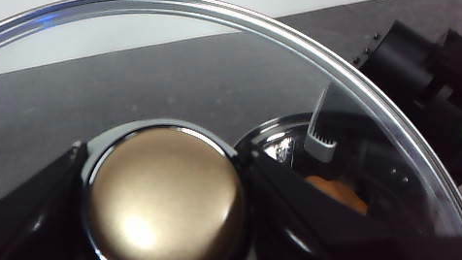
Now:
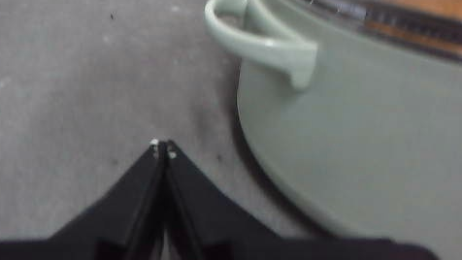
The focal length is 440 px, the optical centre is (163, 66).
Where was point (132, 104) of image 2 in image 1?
hidden
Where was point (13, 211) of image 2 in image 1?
out of view
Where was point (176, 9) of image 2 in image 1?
hidden
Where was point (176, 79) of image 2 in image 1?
hidden
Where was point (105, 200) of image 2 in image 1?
on the gripper
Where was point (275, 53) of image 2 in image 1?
out of view
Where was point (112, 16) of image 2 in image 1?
hidden
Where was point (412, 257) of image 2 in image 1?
on the gripper
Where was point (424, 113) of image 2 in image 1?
out of view
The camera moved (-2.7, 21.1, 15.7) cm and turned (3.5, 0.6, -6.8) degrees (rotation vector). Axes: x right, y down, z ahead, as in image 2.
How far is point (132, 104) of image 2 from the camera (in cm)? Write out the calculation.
In image 1: hidden, so can't triangulate
Depth ≈ 36.7 cm
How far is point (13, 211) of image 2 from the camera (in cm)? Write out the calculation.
In image 1: out of view, so can't triangulate
Depth ≈ 27.5 cm
